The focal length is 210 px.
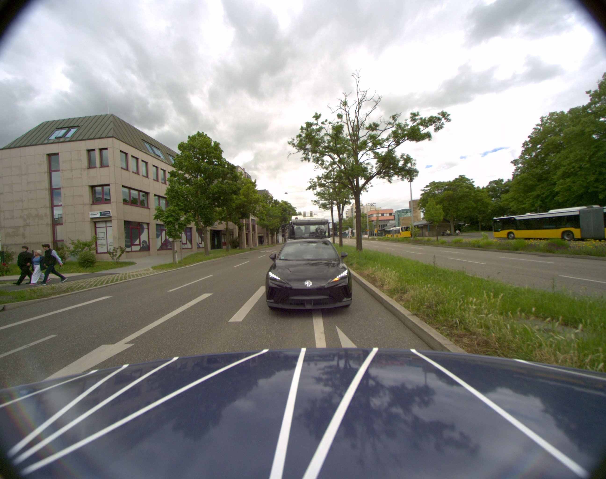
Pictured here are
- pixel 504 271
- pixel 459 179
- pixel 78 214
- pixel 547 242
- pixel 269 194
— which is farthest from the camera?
pixel 269 194

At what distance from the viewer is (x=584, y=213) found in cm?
1848

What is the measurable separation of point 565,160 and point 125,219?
144ft

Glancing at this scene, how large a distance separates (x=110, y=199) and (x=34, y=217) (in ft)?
19.1

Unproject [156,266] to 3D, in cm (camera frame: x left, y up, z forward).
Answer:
(1111, -182, 1607)

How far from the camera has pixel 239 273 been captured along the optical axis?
423 inches

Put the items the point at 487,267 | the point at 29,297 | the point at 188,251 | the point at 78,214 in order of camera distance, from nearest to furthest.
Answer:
the point at 29,297, the point at 487,267, the point at 78,214, the point at 188,251

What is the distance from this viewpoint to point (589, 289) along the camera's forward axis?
5839 mm

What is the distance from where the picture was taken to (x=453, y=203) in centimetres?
4428

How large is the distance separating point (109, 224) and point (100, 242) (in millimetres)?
1898

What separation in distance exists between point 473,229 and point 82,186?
86595 mm

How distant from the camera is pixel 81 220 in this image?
19.5 meters

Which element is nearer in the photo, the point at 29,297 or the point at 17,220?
the point at 29,297

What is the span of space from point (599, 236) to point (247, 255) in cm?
3075

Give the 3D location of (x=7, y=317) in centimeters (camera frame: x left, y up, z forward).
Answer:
(722, -183, 519)

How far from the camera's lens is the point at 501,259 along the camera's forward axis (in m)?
12.6

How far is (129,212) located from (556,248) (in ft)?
110

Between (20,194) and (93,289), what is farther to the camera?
(20,194)

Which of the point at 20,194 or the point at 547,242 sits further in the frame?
the point at 20,194

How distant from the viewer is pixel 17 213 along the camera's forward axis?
2012 centimetres

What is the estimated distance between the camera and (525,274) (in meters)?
7.99

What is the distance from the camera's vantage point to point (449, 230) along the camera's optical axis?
5182 cm

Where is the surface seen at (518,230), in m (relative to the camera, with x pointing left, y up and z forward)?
(-24.89, 1.30, 24.73)
